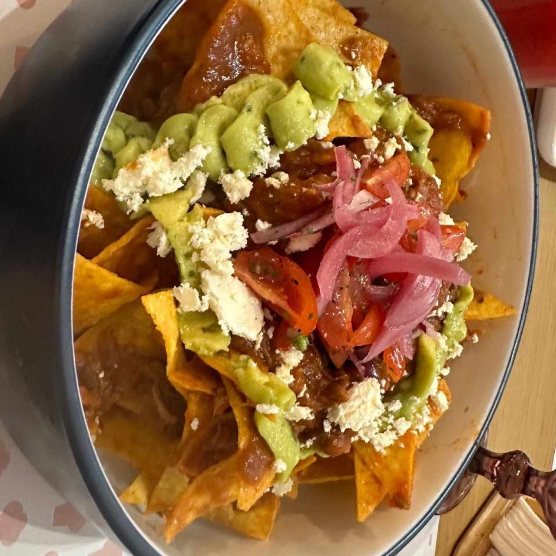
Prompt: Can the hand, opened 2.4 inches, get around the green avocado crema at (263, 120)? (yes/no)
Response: Yes.

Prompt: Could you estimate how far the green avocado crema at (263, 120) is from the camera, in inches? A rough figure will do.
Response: The camera sees the green avocado crema at (263, 120) at a depth of 13 inches.

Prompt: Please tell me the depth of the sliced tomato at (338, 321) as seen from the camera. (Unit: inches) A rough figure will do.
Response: The distance between the lens and the sliced tomato at (338, 321) is 13 inches.

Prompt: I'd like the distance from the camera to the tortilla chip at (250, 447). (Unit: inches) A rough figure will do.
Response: The estimated depth of the tortilla chip at (250, 447) from the camera is 13 inches.

